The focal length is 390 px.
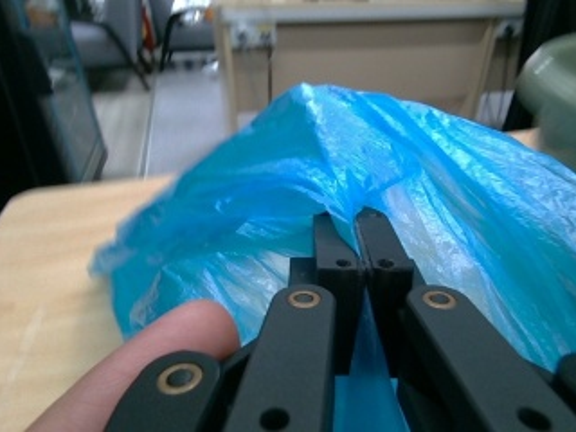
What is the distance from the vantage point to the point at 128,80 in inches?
129.48

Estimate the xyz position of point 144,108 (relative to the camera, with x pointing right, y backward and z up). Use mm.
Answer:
(-957, -2686, 720)

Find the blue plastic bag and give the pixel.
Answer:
(474, 206)

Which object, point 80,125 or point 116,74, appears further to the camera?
point 116,74

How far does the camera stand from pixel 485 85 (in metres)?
1.857

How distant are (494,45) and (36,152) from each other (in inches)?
73.41

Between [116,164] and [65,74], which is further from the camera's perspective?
[116,164]

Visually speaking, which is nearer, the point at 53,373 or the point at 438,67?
the point at 53,373

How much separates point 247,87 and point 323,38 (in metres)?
0.356

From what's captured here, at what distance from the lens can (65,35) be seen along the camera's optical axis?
1574 millimetres

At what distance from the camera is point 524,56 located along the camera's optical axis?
138.5cm

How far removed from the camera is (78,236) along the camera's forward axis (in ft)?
1.295

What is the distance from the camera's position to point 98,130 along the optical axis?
1840 millimetres

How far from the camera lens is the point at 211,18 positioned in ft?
10.869

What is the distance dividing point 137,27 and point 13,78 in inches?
90.63

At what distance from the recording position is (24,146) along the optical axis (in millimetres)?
1170

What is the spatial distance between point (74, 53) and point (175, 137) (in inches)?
27.43

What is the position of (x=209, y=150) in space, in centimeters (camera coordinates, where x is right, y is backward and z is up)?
(-41.5, -212.7, 35.2)
